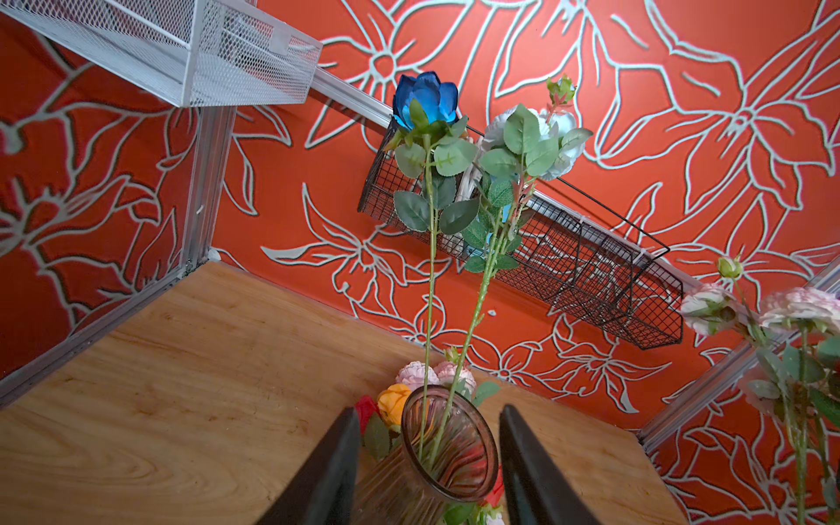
### Describe the move, relative to the hand, that would put the fingertips at the vase at [407, 493]. Measure in m. Count left and up and forward as positive.
(0.016, -0.210, 0.083)

### The frilly pink bloom at [412, 372] — left of the gripper or not?
yep

### Along the gripper's pointing direction, how far is the fingertip plane from the frilly pink bloom at [412, 372] in m?
0.308

